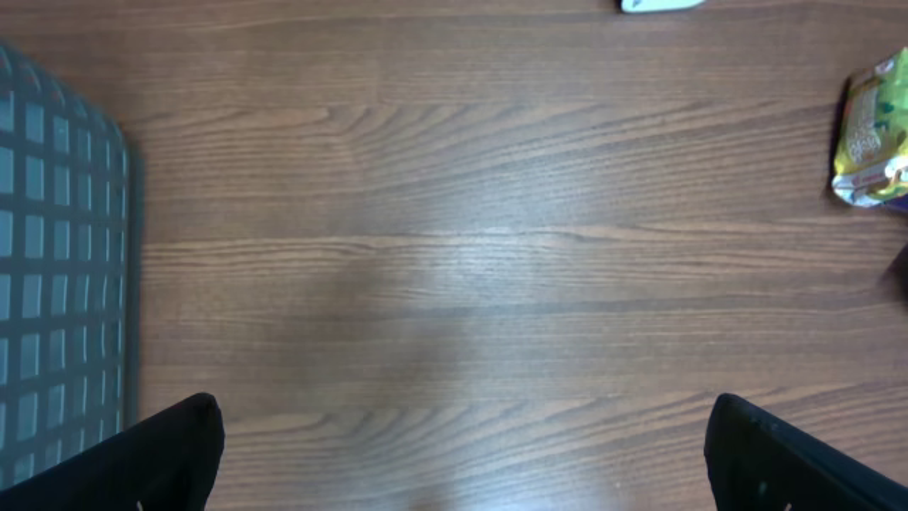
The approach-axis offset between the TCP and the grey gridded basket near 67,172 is 24.5 cm.
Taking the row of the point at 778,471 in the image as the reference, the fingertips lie above it.
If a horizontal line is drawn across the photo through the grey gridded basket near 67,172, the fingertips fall below it.
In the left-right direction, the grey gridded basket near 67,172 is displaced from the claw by 27.4 cm left.
